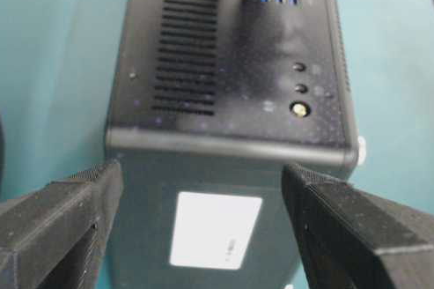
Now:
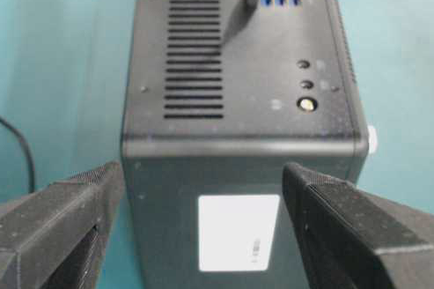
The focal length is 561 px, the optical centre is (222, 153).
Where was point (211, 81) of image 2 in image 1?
[204, 75]
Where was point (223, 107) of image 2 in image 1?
[214, 103]
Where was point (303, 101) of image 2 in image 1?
[296, 106]
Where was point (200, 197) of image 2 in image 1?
[180, 194]
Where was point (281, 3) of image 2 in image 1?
[280, 0]
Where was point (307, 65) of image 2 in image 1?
[303, 68]
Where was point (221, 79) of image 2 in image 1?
[214, 74]
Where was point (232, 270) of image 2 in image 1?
[204, 266]
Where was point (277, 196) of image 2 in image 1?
[260, 199]
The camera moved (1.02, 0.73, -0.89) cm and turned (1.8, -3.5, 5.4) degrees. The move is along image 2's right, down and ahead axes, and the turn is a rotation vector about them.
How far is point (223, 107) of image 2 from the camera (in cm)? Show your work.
In image 1: (214, 103)
Lens distortion: small
Without the rotation = (214, 103) rotated by (-1.8, 3.5, -5.4) degrees = (244, 120)
Disparity in x = 244 - 223 = 21 px
Pixels from centre = 244 - 222 = 22 px
Depth = (focal length · move right - pixels from centre · move ahead) / disparity = (561 · 1.02 - 22 · (-0.89)) / 21 = (572.22 - (-19.58)) / 21 = 591.8 / 21 = 28.2 cm
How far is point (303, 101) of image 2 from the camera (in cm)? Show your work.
In image 1: (296, 106)
Lens distortion: small
Without the rotation = (296, 106) rotated by (-1.8, 3.5, -5.4) degrees = (327, 115)
Disparity in x = 327 - 303 = 24 px
Pixels from centre = 327 - 222 = 105 px
Depth = (focal length · move right - pixels from centre · move ahead) / disparity = (561 · 1.02 - 105 · (-0.89)) / 24 = (572.22 - (-93.45)) / 24 = 665.67 / 24 = 27.7 cm
